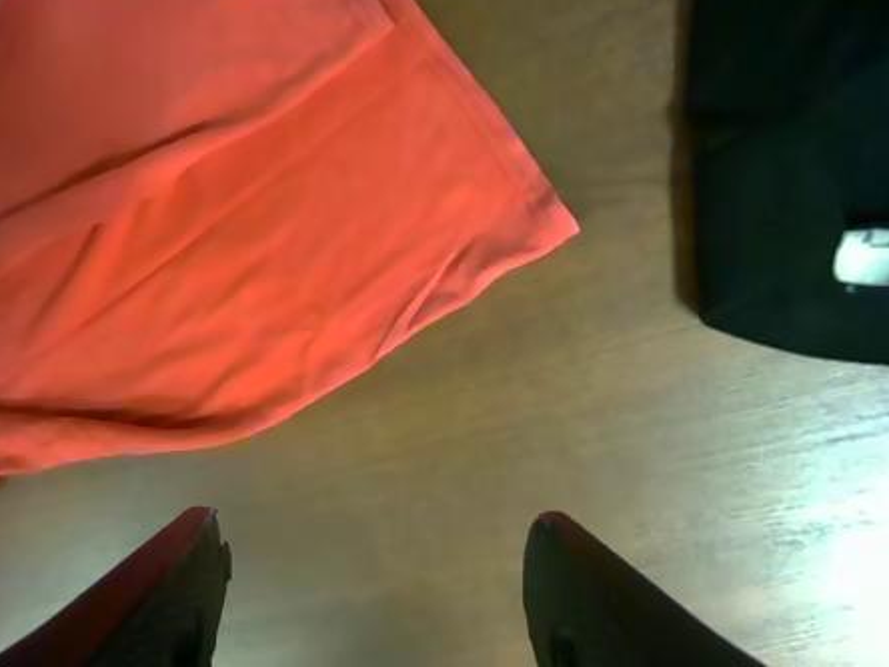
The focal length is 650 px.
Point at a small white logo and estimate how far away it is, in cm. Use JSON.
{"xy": [875, 257], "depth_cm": 30.7}
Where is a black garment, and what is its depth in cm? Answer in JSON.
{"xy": [839, 127], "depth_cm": 29.7}
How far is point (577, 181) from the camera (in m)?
0.341
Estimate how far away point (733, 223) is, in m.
0.306
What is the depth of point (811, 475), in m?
0.333
